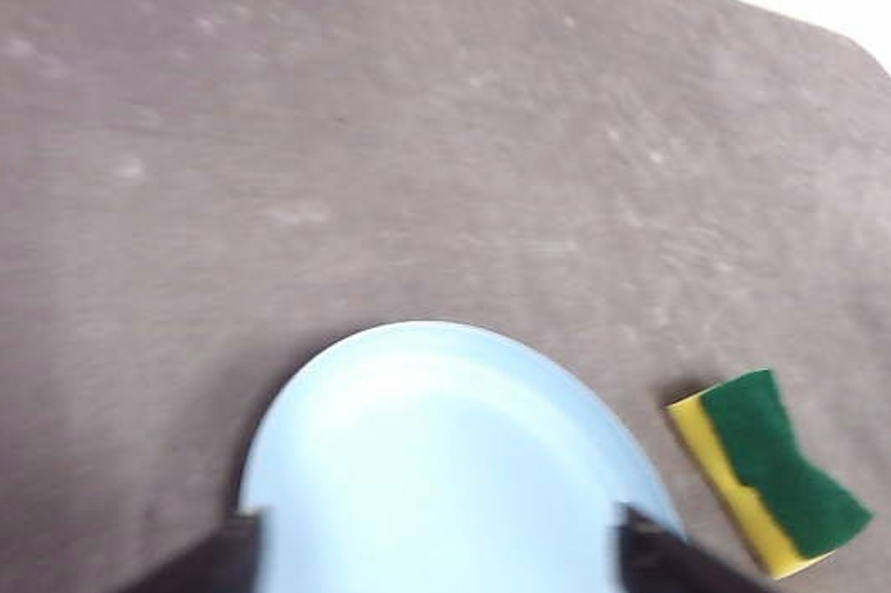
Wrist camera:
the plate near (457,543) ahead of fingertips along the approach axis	16.3 cm
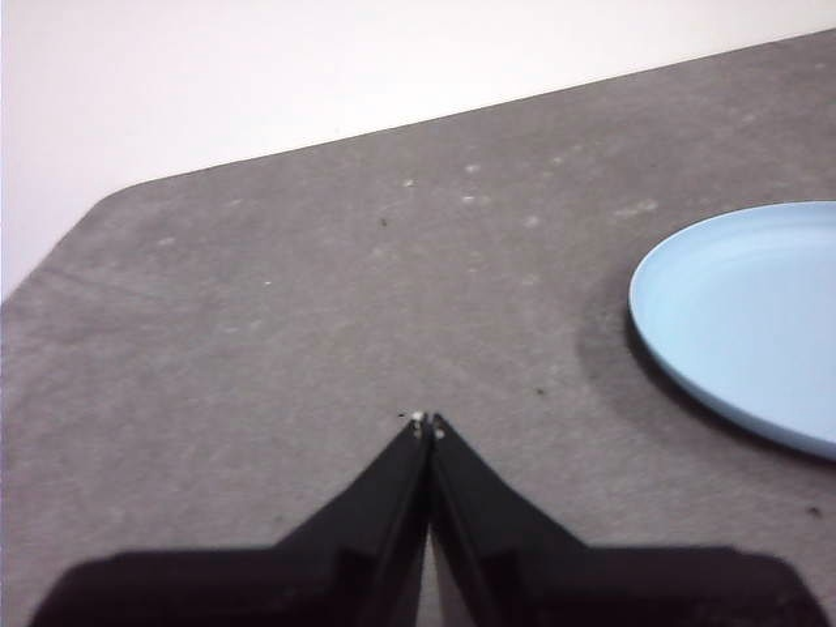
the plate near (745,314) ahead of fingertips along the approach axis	18.6 cm
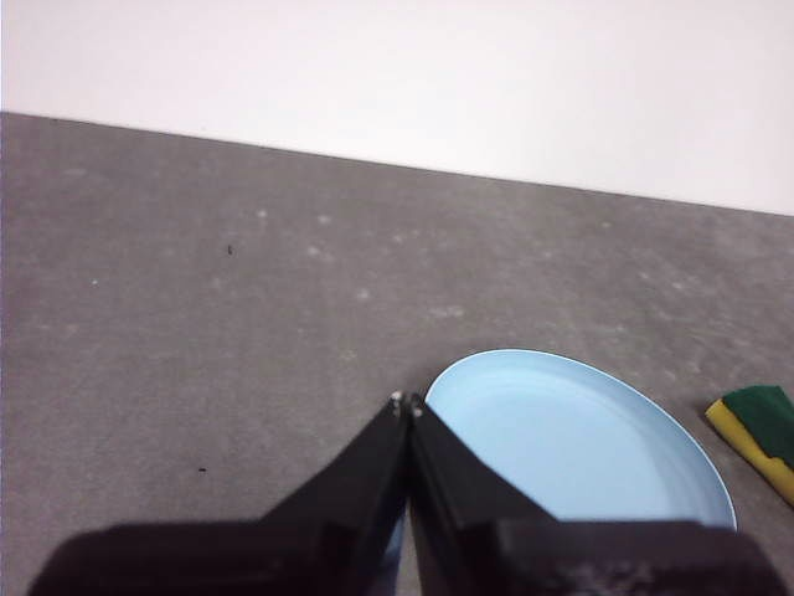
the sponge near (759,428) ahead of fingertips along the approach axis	25.0 cm
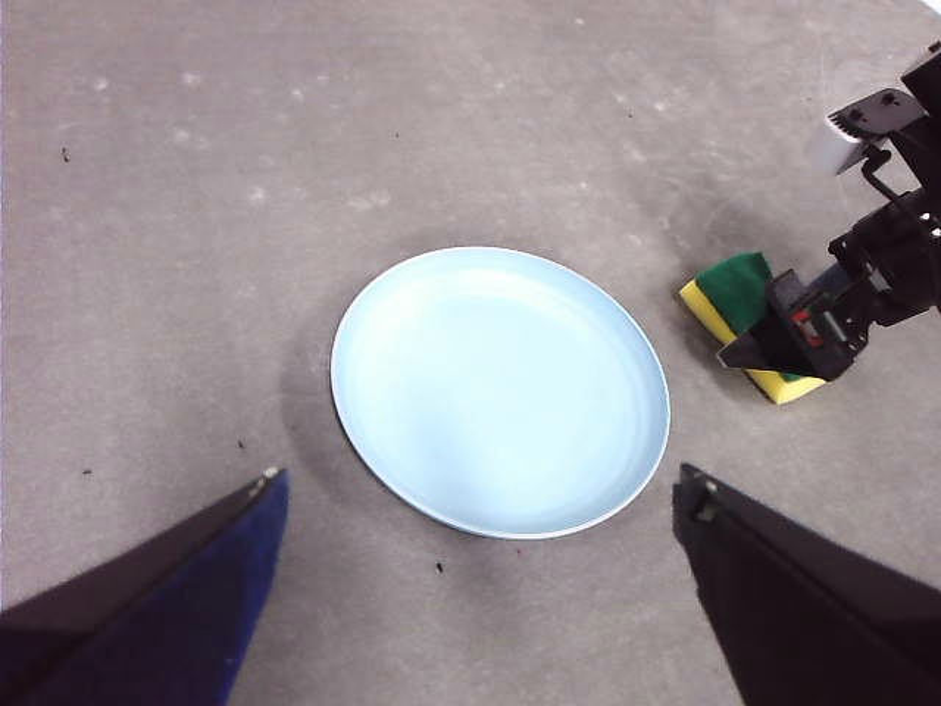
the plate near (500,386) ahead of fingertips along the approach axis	26.3 cm
